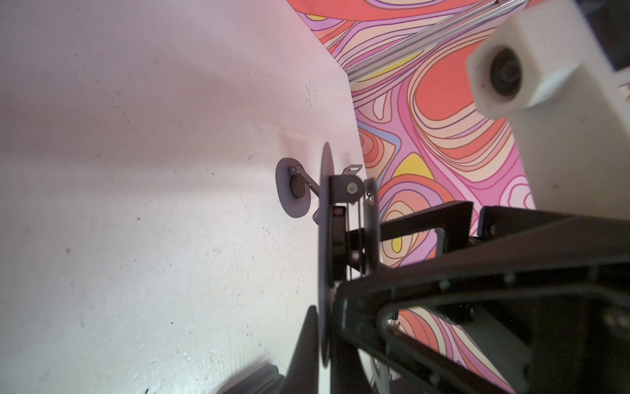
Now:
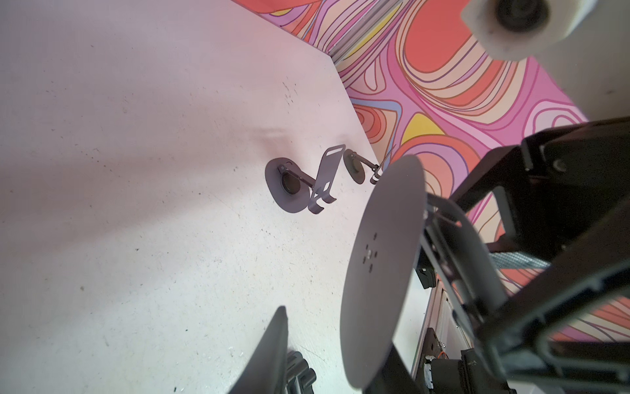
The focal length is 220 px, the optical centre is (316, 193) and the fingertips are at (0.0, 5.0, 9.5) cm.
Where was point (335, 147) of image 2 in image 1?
[355, 165]
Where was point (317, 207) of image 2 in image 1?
[320, 218]
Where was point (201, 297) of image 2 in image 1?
[193, 288]
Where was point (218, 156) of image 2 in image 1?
[238, 139]
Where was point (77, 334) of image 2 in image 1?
[49, 305]
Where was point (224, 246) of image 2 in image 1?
[226, 236]
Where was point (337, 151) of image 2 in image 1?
[355, 170]
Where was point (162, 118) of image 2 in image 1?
[193, 82]
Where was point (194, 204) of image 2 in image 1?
[205, 183]
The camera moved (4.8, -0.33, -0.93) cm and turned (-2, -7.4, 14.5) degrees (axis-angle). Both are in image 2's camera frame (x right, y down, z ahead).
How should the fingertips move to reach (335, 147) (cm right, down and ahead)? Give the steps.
Match in image 1: (355, 165)
Lens distortion: small
Corrected for the turn = (355, 165) rotated by (2, 7.4, -14.5) degrees = (376, 143)
Shift in x = 376 - 335 = 41 px
Pixels from centre = 376 - 316 = 60 px
Depth = (focal length · move right - pixels from centre · move ahead) / shift = (220 · 4.8 - 60 · (-0.93)) / 41 = (1056 - (-55.8)) / 41 = 1111.8 / 41 = 27.1 cm
Right of the camera ≈ 2.4 cm
Down from the camera ≈ -5.3 cm
From the fingertips = (right, down, depth) - fingertips = (2.4, -5.3, 27.1) - (0.0, 5.0, 9.5) = (2.4, -10.3, 17.6) cm
If I closed now, would that point be between the fingertips? no
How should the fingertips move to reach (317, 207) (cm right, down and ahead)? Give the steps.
Match in image 1: (320, 218)
Lens distortion: small
Corrected for the turn = (320, 218) rotated by (2, 7.4, -14.5) degrees = (354, 205)
Shift in x = 354 - 317 = 37 px
Pixels from centre = 354 - 316 = 38 px
Depth = (focal length · move right - pixels from centre · move ahead) / shift = (220 · 4.8 - 38 · (-0.93)) / 37 = (1056 - (-35.34)) / 37 = 1091.34 / 37 = 29.5 cm
Right of the camera ≈ 0.2 cm
Down from the camera ≈ 1.7 cm
From the fingertips = (right, down, depth) - fingertips = (0.2, 1.7, 29.5) - (0.0, 5.0, 9.5) = (0.2, -3.3, 20.0) cm
If I closed now, would that point be between the fingertips? no
